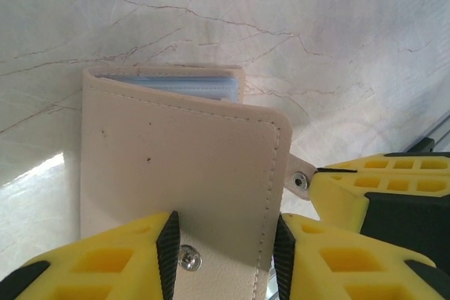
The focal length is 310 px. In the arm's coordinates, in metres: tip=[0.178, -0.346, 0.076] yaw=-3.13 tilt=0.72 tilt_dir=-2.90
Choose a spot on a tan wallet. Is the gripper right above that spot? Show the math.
Tan wallet: at (200, 158)
Spot straight below the gripper: (225, 229)
Gap right in the image ~ -0.004 m
Gap up in the image ~ 0.022 m
Image right, in the arm's axes = (cos(yaw), sin(yaw)) = (cos(-3.13), sin(-3.13)) = (-1.000, -0.012)
Image up, in the arm's axes = (-sin(yaw), cos(yaw)) = (0.012, -1.000)
Move = gap right * image right + gap up * image up = -0.004 * (-1.000, -0.012) + 0.022 * (0.012, -1.000) = (0.004, -0.022) m
New position = tip + move = (0.178, -0.346) + (0.004, -0.022) = (0.182, -0.368) m
Length of the move = sqrt(0.004**2 + (-0.022)**2) = 0.022 m
Lined up (within 0.02 m)? 0.022 >= 0.02, so no
